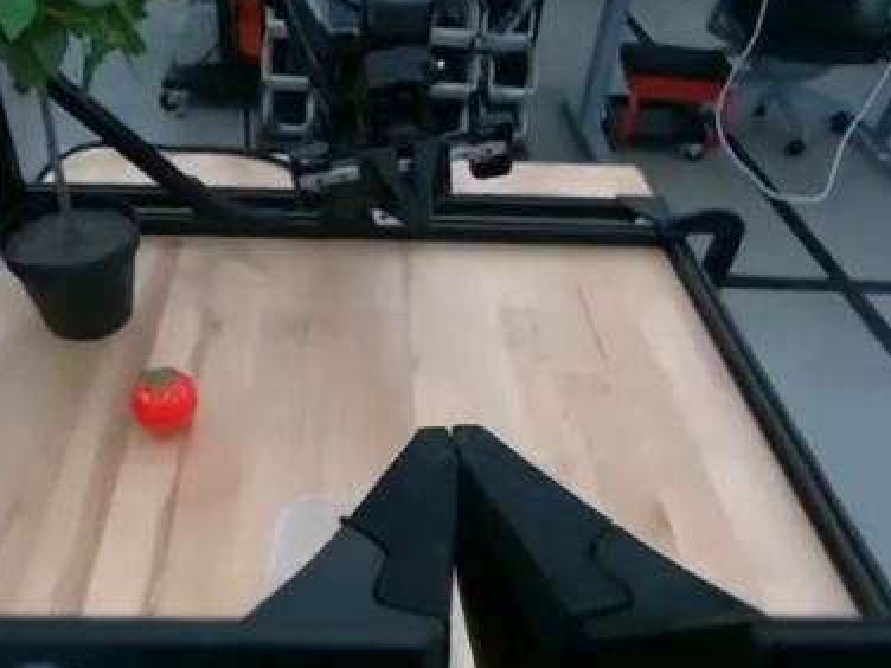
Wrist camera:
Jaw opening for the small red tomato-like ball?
approx. 5.1 cm

